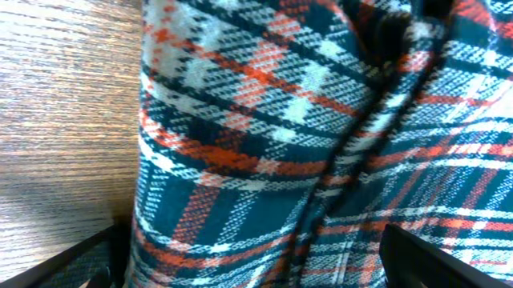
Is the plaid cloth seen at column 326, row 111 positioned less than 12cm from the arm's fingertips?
yes
